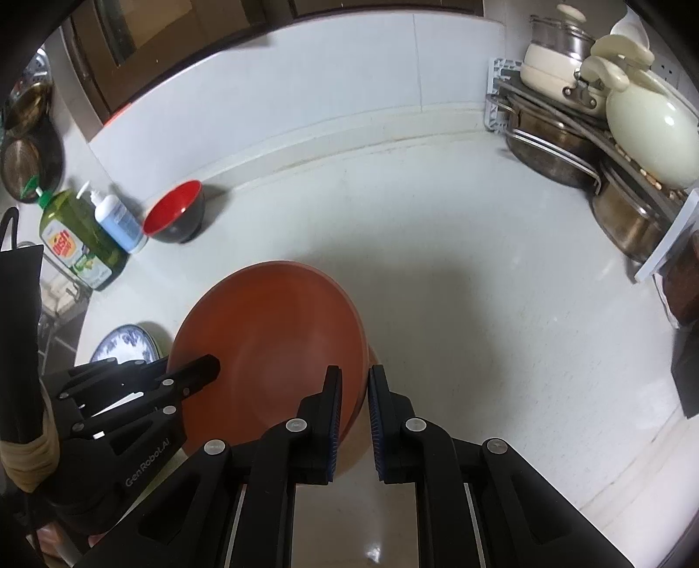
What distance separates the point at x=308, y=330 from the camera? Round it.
17 cm

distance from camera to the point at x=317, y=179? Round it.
37 cm

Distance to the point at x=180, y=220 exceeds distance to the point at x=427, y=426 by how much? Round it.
23 cm

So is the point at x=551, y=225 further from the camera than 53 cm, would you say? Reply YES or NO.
NO

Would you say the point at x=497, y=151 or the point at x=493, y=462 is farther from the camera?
the point at x=497, y=151

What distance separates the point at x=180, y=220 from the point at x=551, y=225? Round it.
49 cm

